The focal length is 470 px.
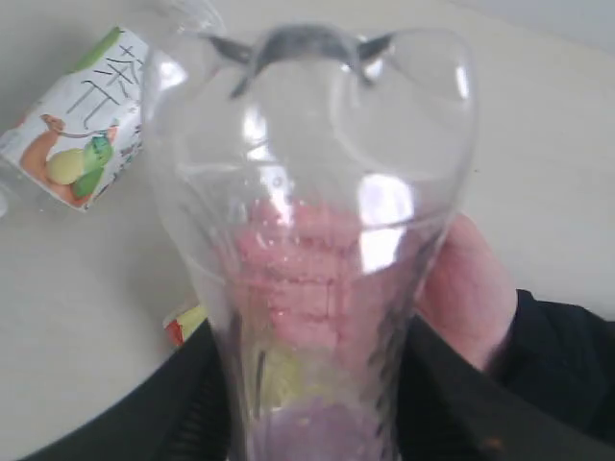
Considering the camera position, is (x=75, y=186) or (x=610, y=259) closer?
(x=75, y=186)

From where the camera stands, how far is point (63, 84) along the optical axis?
0.307 meters

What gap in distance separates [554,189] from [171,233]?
31.0cm

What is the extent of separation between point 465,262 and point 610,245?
22.1 centimetres

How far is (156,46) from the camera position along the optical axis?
31.9 cm

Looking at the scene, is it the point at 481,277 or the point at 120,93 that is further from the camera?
the point at 120,93

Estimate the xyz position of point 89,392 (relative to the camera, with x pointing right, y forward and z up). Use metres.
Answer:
(-0.150, 0.333, -0.126)

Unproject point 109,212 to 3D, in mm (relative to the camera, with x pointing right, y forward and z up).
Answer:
(-146, 353, -1)

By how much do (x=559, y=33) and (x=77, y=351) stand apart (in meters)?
0.468

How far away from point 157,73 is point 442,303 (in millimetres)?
225

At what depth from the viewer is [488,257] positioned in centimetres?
25.0

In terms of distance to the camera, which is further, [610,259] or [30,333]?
[610,259]

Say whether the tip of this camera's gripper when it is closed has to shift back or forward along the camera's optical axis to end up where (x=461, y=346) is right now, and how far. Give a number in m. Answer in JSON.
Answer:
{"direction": "forward", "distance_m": 0.128}

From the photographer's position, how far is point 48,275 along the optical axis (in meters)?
0.342

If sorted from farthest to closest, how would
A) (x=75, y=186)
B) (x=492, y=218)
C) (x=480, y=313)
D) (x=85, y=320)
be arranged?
(x=492, y=218) → (x=85, y=320) → (x=75, y=186) → (x=480, y=313)

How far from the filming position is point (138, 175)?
0.361 metres

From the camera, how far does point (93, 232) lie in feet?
1.148

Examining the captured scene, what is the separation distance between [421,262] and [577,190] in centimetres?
18.9

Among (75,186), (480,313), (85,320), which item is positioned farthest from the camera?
(85,320)

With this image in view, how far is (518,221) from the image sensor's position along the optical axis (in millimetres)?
387

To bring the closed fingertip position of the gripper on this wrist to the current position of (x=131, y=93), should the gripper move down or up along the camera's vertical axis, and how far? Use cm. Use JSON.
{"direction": "up", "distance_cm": 11.0}

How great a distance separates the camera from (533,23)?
1.373 feet

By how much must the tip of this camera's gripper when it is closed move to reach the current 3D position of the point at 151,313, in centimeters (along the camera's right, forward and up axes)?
(-11.3, 22.5, -4.0)

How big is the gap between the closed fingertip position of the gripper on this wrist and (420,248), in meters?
0.192

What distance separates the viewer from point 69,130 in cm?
29.9

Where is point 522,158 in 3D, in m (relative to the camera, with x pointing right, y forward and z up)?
(0.180, 0.396, 0.044)

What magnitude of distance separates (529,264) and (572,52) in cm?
19.2
